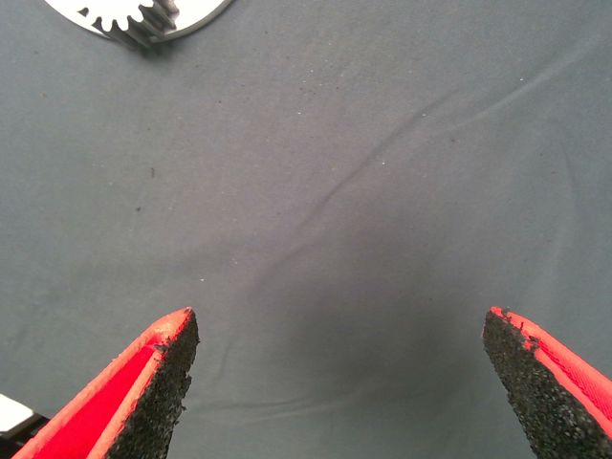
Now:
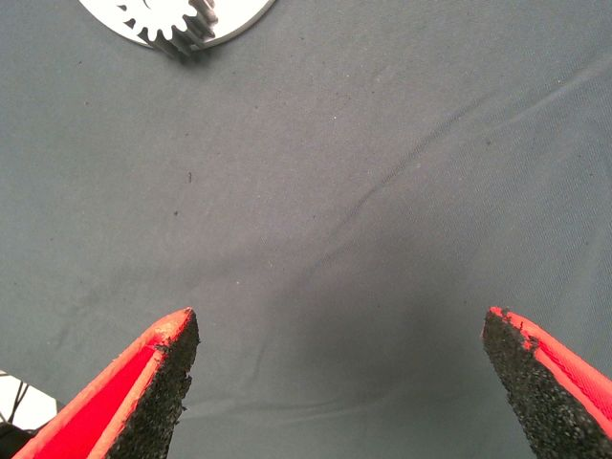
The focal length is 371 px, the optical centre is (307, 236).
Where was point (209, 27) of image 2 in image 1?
[169, 18]
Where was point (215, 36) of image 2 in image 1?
[176, 28]
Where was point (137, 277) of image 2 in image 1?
[99, 275]
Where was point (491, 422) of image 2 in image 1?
[456, 418]
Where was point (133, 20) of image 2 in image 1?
[86, 9]
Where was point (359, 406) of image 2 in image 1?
[325, 404]
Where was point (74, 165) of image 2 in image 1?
[31, 160]
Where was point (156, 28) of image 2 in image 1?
[111, 18]
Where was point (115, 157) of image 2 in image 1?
[74, 151]
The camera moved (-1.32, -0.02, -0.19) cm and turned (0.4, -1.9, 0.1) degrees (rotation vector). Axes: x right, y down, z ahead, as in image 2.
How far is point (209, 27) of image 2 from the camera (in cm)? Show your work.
Same point in image 1: (169, 18)
Lens distortion: small
Without the rotation = (169, 18) rotated by (-0.4, 1.9, -0.1) degrees = (183, 24)
Disparity in x = 183 − 209 = -26 px
Pixels from centre = 183 − 307 = -124 px
Depth = (focal length × move right − pixels from centre × move ahead) / disparity = (371 × (-1.32) − (-124) × (-0.19)) / (-26) = (-489.72 − 23.56) / (-26) = -513.28 / (-26) = 19.7 cm
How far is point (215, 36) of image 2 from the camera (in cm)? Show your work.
Same point in image 1: (176, 28)
Lens distortion: small
Without the rotation = (176, 28) rotated by (-0.4, 1.9, -0.1) degrees = (190, 34)
Disparity in x = 190 − 215 = -25 px
Pixels from centre = 190 − 307 = -117 px
Depth = (focal length × move right − pixels from centre × move ahead) / disparity = (371 × (-1.32) − (-117) × (-0.19)) / (-25) = (-489.72 − 22.23) / (-25) = -511.95 / (-25) = 20.5 cm
